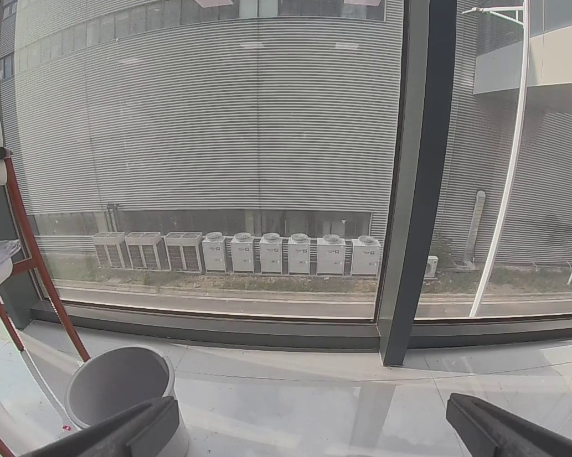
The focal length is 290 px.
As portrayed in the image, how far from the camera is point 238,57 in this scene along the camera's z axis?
2.313 feet

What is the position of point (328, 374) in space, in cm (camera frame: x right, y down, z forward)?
(12.0, 42.6, 76.9)

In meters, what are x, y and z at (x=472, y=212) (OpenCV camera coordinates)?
(0.560, -0.059, 0.768)

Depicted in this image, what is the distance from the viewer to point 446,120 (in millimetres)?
551

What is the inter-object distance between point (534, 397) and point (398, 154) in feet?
2.701

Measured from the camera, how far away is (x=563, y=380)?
0.598m

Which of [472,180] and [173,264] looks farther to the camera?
[173,264]

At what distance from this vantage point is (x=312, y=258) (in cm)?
87.3

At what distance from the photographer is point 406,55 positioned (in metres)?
0.638

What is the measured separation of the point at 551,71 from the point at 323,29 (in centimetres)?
68.0

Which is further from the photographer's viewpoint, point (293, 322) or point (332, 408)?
point (293, 322)

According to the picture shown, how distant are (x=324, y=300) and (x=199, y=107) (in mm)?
691

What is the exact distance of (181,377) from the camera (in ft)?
2.519

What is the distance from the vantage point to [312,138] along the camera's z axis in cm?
76.1

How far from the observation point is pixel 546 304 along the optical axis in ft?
2.767

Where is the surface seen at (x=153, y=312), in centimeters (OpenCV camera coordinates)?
(-48.8, 29.5, 98.0)

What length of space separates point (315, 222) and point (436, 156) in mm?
382

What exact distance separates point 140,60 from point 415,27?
2.373ft

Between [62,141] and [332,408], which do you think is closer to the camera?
[332,408]

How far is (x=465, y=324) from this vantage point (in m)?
0.857

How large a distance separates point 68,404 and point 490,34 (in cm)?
129.2
